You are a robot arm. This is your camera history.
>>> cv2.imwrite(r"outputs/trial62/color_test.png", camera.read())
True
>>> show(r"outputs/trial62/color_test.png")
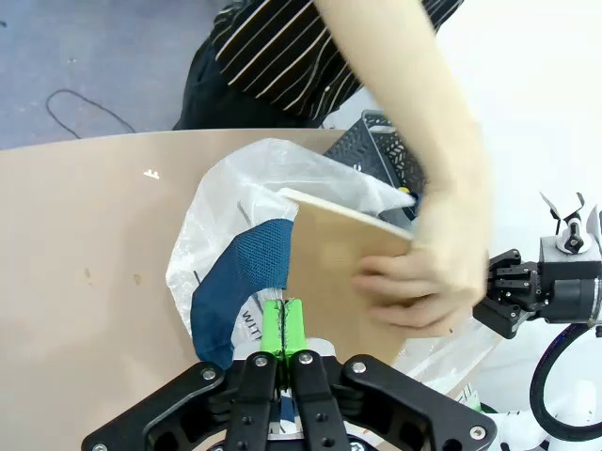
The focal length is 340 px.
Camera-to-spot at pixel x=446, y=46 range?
126.4 centimeters
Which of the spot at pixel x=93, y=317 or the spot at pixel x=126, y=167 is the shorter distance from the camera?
The spot at pixel x=93, y=317
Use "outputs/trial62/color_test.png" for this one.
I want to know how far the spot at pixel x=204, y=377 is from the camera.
10.3 centimeters
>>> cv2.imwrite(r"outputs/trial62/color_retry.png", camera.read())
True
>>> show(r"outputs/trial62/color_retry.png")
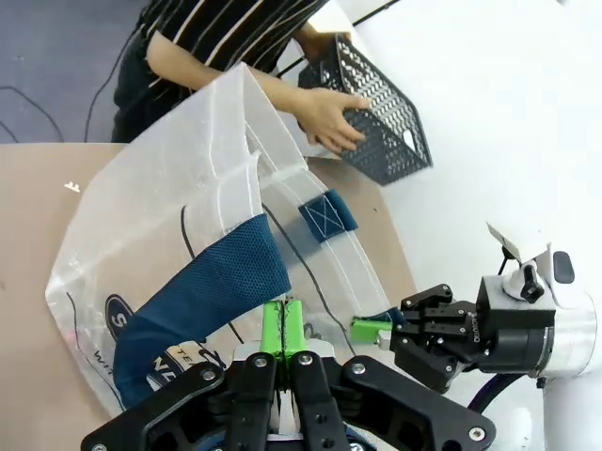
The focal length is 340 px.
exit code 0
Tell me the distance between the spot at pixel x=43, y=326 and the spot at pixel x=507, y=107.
132.1 centimeters
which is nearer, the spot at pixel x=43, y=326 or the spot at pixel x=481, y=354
The spot at pixel x=481, y=354
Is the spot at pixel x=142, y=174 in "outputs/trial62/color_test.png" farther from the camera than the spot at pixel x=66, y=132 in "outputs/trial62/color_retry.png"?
No
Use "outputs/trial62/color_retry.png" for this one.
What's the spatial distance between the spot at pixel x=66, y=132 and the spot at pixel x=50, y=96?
22.9 centimeters
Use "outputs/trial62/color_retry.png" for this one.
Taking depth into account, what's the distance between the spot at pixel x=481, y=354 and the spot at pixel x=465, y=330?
2.5 centimeters
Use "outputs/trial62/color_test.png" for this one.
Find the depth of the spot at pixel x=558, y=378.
107.5 centimeters
